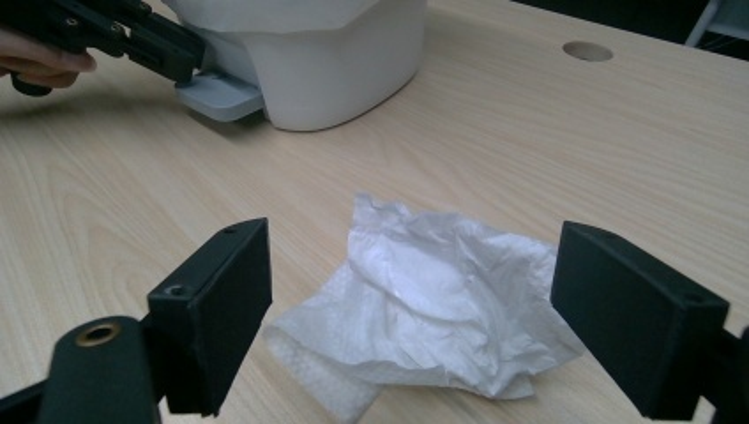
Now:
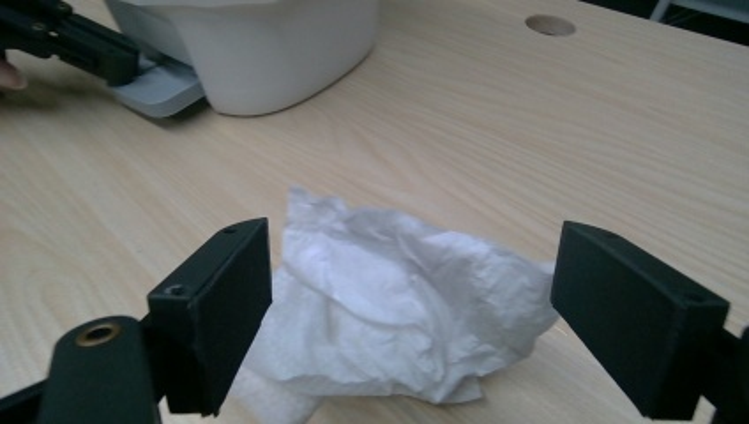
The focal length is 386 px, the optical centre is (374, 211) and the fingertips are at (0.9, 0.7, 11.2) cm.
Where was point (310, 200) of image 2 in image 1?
[374, 204]
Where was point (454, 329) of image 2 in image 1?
[508, 328]
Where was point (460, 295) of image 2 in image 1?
[516, 294]
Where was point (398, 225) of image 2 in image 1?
[459, 227]
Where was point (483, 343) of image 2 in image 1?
[535, 342]
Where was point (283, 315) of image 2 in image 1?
[344, 310]
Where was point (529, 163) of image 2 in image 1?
[571, 180]
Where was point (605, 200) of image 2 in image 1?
[648, 217]
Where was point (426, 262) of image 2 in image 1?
[486, 262]
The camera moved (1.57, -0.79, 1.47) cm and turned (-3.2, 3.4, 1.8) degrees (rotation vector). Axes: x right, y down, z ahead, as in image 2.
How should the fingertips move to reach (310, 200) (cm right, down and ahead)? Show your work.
Same point in image 1: (374, 204)
Lens distortion: small
Corrected for the turn = (374, 204) rotated by (3.2, -3.4, -1.8) degrees = (350, 183)
Shift in x = 350 − 310 = 40 px
Pixels from centre = 350 − 374 = -24 px
Depth = (focal length × move right − pixels from centre × move ahead) / shift = (386 × 1.57 − (-24) × 1.47) / 40 = (606.02 − (-35.28)) / 40 = 641.3 / 40 = 16.0 cm
Right of the camera = (x − centre x) × depth / focal length = (310 − 374) × 16.0 / 386 = -2.7 cm
Down from the camera = (y − centre y) × depth / focal length = (200 − 211) × 16.0 / 386 = -0.5 cm
From the fingertips = (right, down, depth) − fingertips = (-2.7, -0.5, 16.0) − (0.9, 0.7, 11.2) = (-3.6, -1.2, 4.8) cm
Would the fingertips close on that exact spot? no
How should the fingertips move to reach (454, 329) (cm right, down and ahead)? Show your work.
Same point in image 1: (508, 328)
Lens distortion: small
Corrected for the turn = (508, 328) rotated by (3.2, -3.4, -1.8) degrees = (484, 299)
Shift in x = 484 − 454 = 30 px
Pixels from centre = 484 − 374 = 110 px
Depth = (focal length × move right − pixels from centre × move ahead) / shift = (386 × 1.57 − 110 × 1.47) / 30 = (606.02 − 161.7) / 30 = 444.32 / 30 = 14.8 cm
Right of the camera = (x − centre x) × depth / focal length = (454 − 374) × 14.8 / 386 = 3.1 cm
Down from the camera = (y − centre y) × depth / focal length = (329 − 211) × 14.8 / 386 = 4.5 cm
From the fingertips = (right, down, depth) − fingertips = (3.1, 4.5, 14.8) − (0.9, 0.7, 11.2) = (2.2, 3.8, 3.6) cm
Would the fingertips close on that exact spot? no
